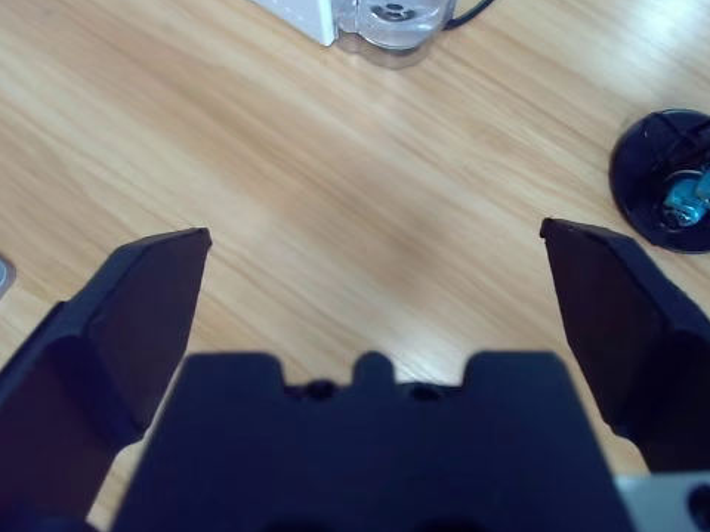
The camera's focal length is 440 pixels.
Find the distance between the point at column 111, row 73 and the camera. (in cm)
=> 34.4 centimetres or so.
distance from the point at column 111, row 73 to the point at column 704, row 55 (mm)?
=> It comes to 468 millimetres.
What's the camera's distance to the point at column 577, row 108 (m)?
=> I'd estimate 0.327 metres.
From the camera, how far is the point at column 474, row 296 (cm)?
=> Roughly 31.3 centimetres.
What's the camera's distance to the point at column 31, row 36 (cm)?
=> About 35.1 centimetres.
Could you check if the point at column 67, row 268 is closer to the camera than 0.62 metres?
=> Yes.
